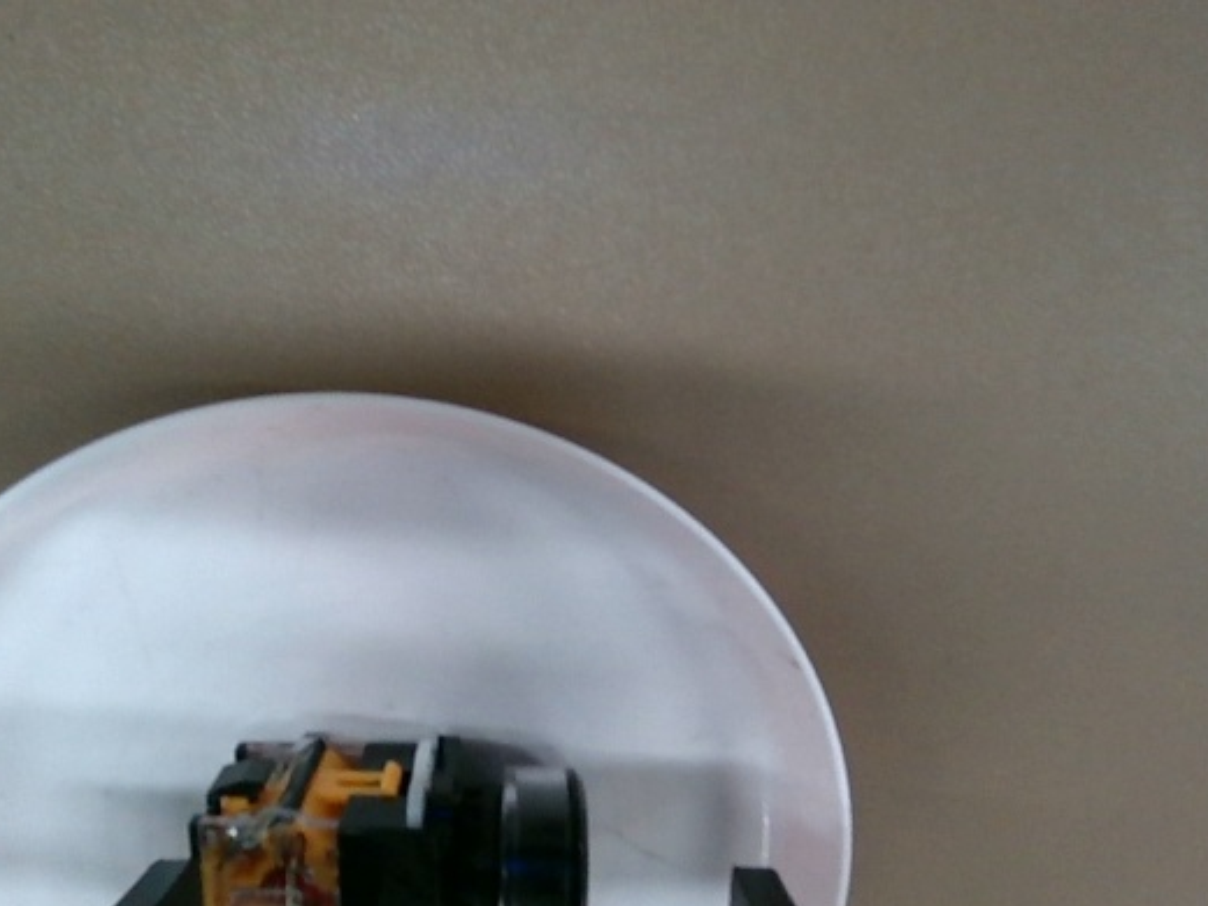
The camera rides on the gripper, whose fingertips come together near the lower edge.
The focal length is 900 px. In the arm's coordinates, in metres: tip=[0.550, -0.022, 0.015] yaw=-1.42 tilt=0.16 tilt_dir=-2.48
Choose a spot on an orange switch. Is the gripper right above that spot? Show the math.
Orange switch: at (377, 856)
Where the gripper would land: (473, 888)
Offset right in the picture ~ -0.016 m
Offset up in the picture ~ 0.015 m
Picture right, in the arm's axes = (cos(yaw), sin(yaw)) = (cos(-1.42), sin(-1.42)) = (0.150, -0.989)
Picture up, in the arm's axes = (-sin(yaw), cos(yaw)) = (0.989, 0.150)
Move = offset right * picture right + offset up * picture up = -0.016 * (0.150, -0.989) + 0.015 * (0.989, 0.150) = (0.012, 0.018) m
Goal = tip + move = (0.550, -0.022) + (0.012, 0.018) = (0.562, -0.004) m
Distance to move = sqrt(0.012**2 + 0.018**2) = 0.022 m
Lined up (within 0.02 m)? 0.022 >= 0.02, so no
